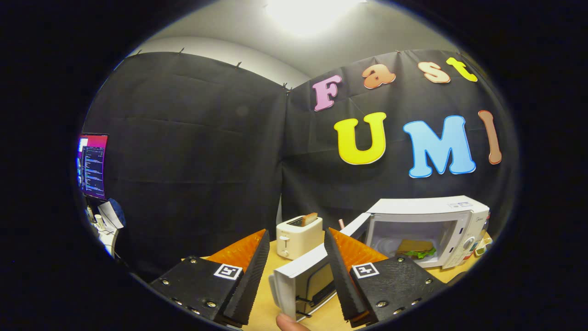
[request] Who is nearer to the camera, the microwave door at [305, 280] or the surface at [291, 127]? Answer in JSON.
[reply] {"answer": "microwave door at [305, 280]"}
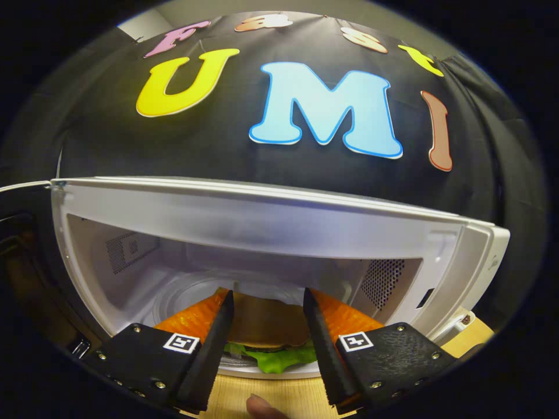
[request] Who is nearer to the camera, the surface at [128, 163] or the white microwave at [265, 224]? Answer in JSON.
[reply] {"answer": "white microwave at [265, 224]"}
